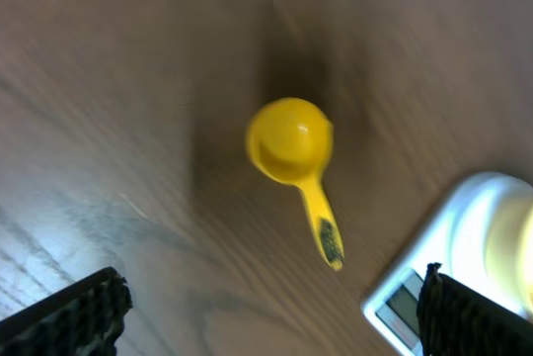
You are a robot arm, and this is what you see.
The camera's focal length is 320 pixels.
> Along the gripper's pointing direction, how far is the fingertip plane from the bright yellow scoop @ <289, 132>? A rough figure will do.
~18 cm
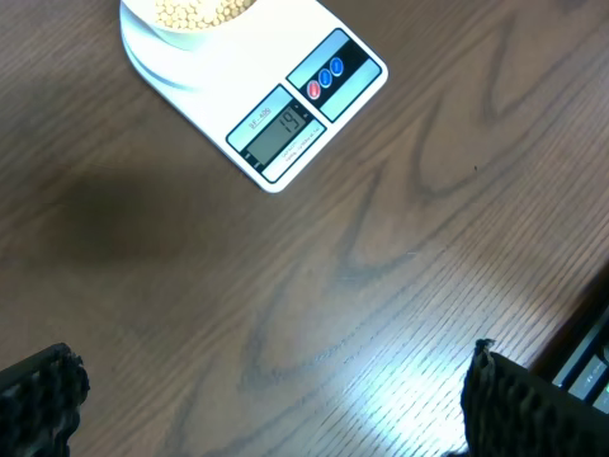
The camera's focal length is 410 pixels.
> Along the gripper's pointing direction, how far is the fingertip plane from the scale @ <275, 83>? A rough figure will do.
~29 cm
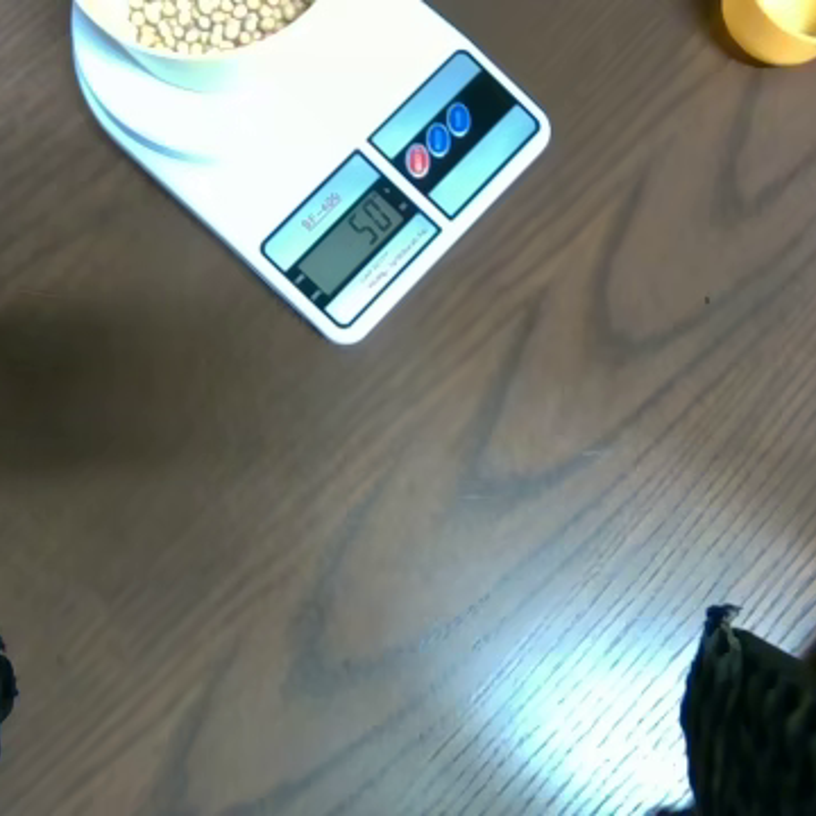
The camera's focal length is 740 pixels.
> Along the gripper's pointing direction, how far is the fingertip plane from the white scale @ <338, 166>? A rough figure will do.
~29 cm
